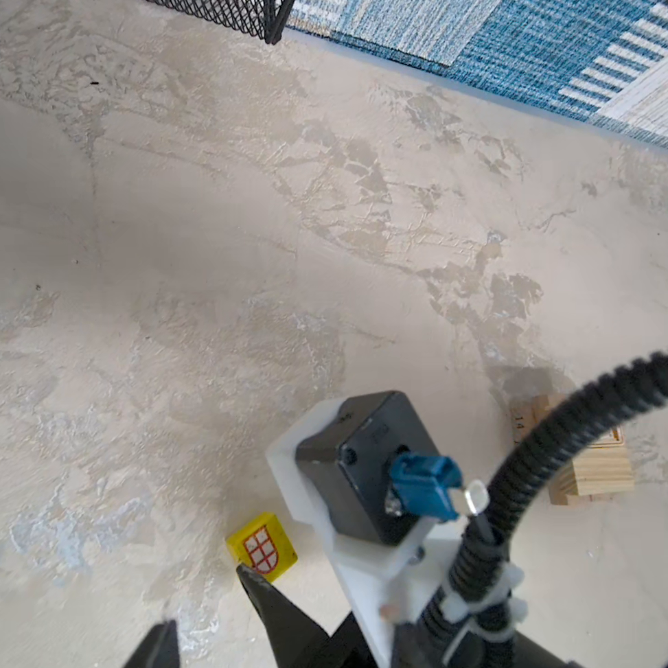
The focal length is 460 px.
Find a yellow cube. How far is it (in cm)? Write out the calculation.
Pixel: (261, 548)
Edge pixels: (245, 525), (281, 574)
Span in the image = √((281 − 245)² + (574 − 525)²) = 61 px
True span ≈ 3.2 cm
Distance from the camera = focal length × true span / span in the image = 460 × 3.2 / 61 = 24.1 cm
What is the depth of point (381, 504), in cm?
12.6
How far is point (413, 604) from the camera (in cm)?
13.4
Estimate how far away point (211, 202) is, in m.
0.319
